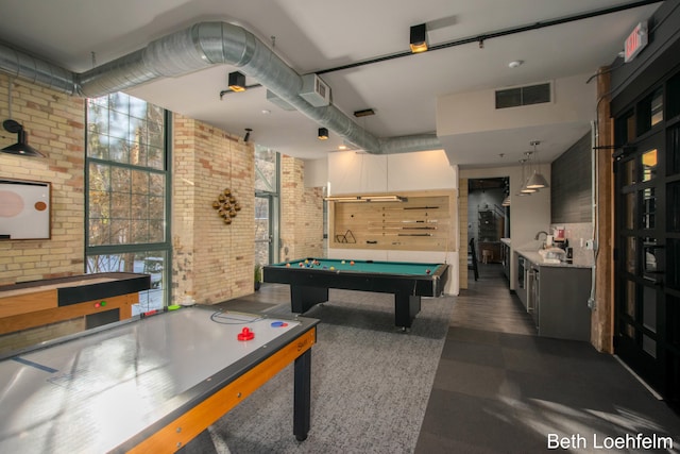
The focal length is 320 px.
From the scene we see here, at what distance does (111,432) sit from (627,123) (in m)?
4.66

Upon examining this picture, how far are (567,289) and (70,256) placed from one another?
19.4ft

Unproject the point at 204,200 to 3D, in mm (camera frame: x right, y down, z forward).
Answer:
(-2267, -444, 5398)

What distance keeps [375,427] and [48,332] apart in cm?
368

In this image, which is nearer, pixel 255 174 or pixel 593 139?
pixel 593 139

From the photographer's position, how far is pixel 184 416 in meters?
1.13

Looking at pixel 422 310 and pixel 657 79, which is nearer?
pixel 657 79

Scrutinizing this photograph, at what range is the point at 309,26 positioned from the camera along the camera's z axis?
282 centimetres

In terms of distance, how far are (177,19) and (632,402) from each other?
4.85m

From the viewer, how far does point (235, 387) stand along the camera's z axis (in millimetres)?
1381

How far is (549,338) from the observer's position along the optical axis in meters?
3.97

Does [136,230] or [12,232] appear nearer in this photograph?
[12,232]

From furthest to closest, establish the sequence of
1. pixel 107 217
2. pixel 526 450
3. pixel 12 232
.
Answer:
pixel 107 217, pixel 12 232, pixel 526 450

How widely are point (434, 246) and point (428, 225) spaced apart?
1.44 feet

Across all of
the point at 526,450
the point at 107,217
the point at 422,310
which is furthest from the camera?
the point at 422,310

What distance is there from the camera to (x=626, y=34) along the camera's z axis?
291 cm

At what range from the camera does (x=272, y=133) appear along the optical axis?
6055 mm

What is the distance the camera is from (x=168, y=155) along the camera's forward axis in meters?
5.24

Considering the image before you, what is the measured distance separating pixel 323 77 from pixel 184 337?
10.3 feet

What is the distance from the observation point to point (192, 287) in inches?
204

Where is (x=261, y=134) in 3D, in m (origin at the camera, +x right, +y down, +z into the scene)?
(-1.48, -1.75, 6.12)

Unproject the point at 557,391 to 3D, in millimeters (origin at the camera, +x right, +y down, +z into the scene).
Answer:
(1828, 1386, 2715)

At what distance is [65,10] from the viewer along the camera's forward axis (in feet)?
8.63
